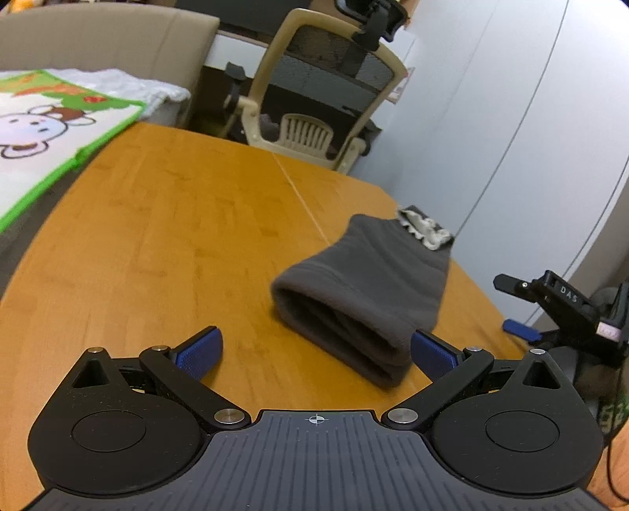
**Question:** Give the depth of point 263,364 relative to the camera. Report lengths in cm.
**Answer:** It's 15.9 cm away.

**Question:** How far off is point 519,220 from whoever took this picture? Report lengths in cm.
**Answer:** I'd estimate 66.1 cm.

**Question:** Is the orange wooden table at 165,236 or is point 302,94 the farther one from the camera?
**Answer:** Point 302,94 is deeper.

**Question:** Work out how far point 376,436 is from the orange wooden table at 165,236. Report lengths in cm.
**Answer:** 21.1 cm or so.

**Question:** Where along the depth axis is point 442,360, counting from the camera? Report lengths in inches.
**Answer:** Its depth is about 4.2 in.

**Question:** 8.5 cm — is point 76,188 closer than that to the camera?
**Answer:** no

